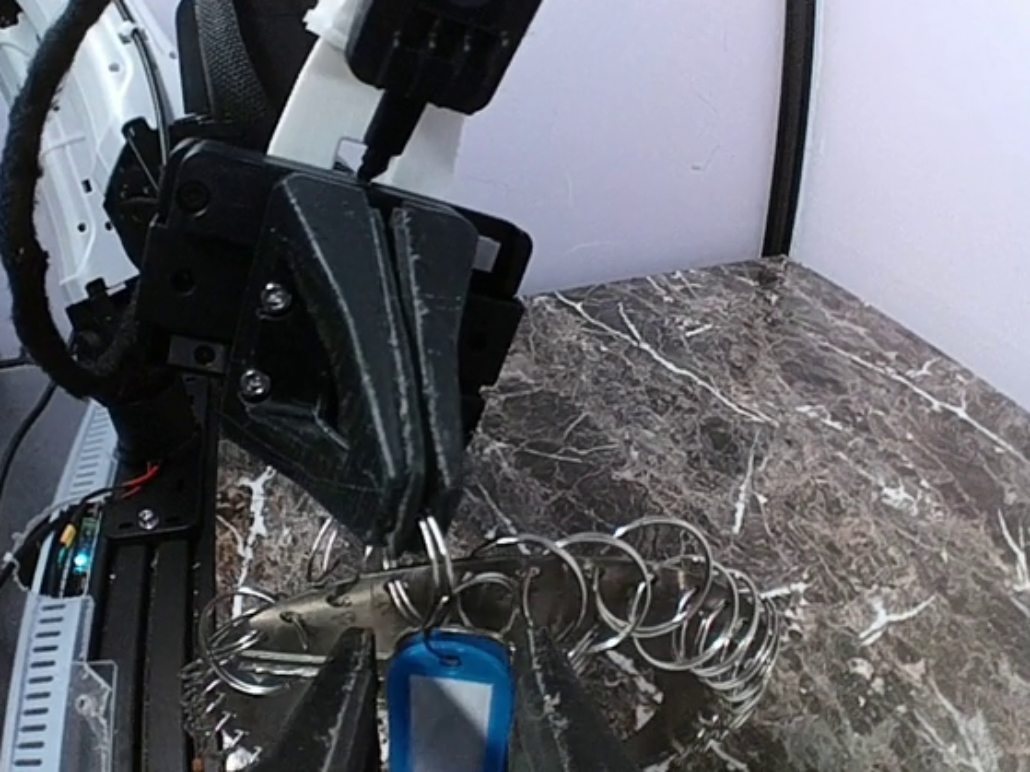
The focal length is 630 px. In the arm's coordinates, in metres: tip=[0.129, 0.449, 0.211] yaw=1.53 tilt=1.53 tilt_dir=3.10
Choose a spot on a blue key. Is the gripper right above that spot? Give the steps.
Blue key: at (448, 682)
Where the gripper would land: (443, 653)
Offset right in the picture ≈ 0.000 m
Offset up in the picture ≈ -0.006 m
Picture right, in the arm's axes = (cos(yaw), sin(yaw)) = (cos(1.53), sin(1.53)) = (0.041, 0.999)
Picture up, in the arm's axes = (-sin(yaw), cos(yaw)) = (-0.999, 0.041)
Move = offset right · picture right + offset up · picture up = 0.000 · (0.041, 0.999) + (-0.006) · (-0.999, 0.041) = (0.006, 0.000) m
New position = tip + move = (0.129, 0.449) + (0.006, 0.000) = (0.135, 0.449) m
Length of the move = √(0.006² + 0.000²) = 0.006 m
Lined up (within 0.02 m)? 0.006 < 0.02, so yes
